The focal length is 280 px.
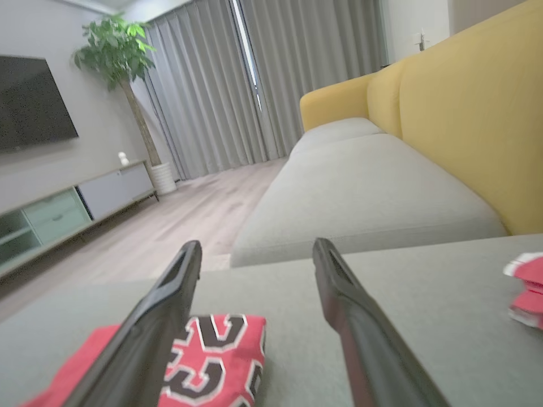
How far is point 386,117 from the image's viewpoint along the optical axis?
1.665 m

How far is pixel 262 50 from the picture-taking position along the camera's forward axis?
11.167 feet

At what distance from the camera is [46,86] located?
230.1 centimetres

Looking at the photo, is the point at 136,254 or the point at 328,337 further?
the point at 136,254

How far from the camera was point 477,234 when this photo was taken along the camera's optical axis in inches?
19.77

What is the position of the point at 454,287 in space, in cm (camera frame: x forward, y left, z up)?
(29.3, -19.1, -8.8)

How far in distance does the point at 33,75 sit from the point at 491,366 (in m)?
3.162

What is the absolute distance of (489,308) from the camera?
0.255m

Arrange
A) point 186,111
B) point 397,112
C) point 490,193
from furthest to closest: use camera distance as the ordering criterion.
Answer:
point 186,111 → point 397,112 → point 490,193

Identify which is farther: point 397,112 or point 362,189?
point 397,112

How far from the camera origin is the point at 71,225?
80.06 inches

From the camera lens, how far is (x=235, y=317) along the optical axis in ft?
0.800

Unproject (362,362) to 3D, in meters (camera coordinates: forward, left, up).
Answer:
(0.062, -0.021, -0.036)

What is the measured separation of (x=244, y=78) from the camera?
3.541 metres

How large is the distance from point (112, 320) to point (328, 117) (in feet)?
8.465

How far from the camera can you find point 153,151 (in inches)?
132.04

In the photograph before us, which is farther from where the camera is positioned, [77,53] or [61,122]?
[77,53]

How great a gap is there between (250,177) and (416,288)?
2.814m

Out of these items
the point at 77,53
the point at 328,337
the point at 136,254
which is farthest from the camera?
the point at 77,53

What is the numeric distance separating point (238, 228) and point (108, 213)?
1.442m

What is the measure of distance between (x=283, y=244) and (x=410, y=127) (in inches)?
37.27

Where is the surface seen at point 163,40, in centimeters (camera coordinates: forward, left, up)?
(356.9, 137.1, 205.3)

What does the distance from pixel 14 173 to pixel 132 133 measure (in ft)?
4.986
